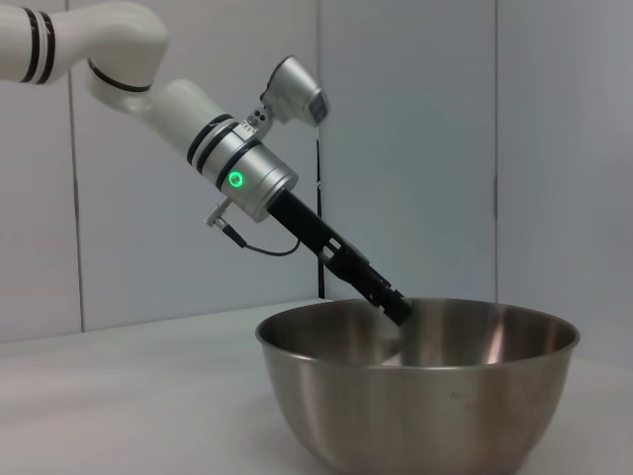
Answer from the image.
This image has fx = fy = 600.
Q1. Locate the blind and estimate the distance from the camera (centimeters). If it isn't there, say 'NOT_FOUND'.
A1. NOT_FOUND

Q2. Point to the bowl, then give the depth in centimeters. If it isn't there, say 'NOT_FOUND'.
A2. <425, 397>, 33 centimeters

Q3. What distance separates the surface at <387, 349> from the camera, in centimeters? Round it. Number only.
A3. 51

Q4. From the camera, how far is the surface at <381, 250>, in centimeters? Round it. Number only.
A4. 92

